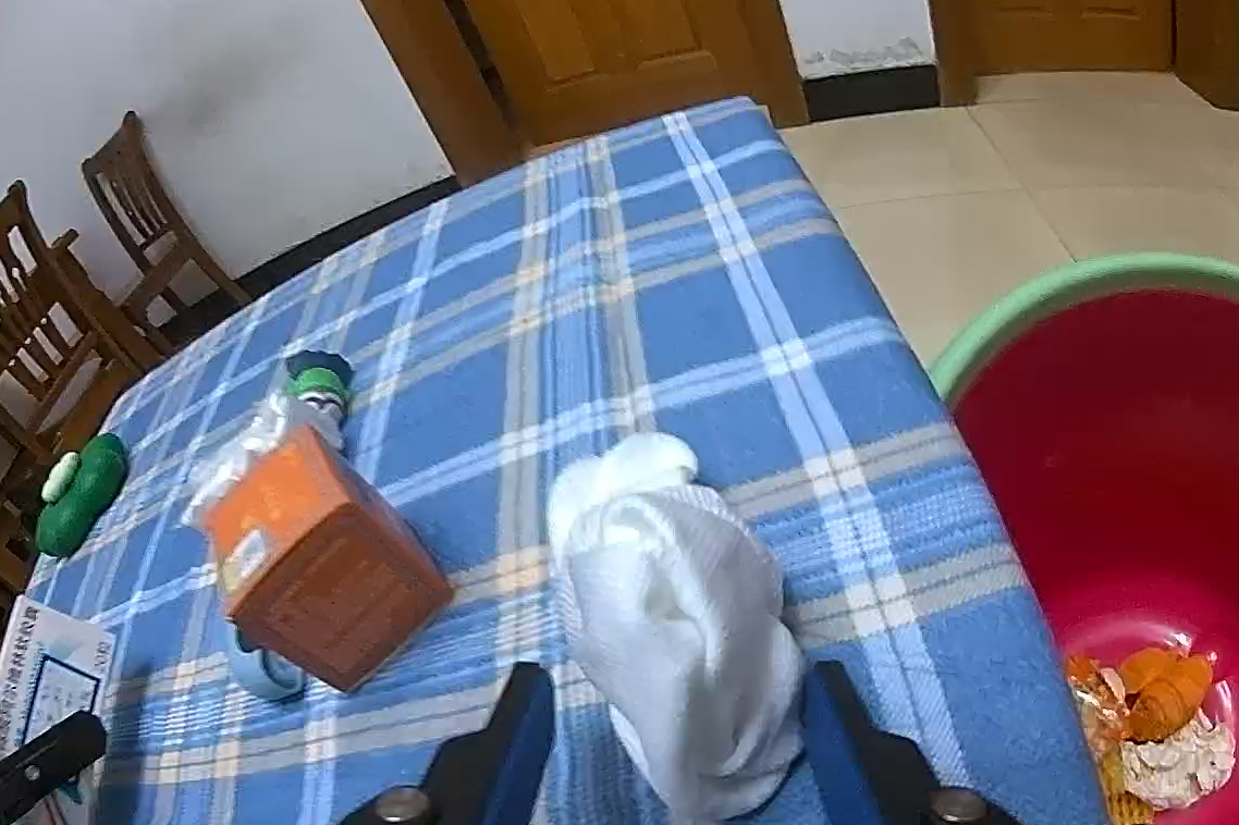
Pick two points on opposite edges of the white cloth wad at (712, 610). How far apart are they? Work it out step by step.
Actual span ~ 3.7 cm
Opposite edges: (588, 679), (782, 572)
Span in pixels = sqrt((782 - 588)**2 + (679 - 572)**2) = 222 px
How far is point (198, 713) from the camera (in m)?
0.186
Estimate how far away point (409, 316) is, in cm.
29.1
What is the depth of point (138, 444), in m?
0.351
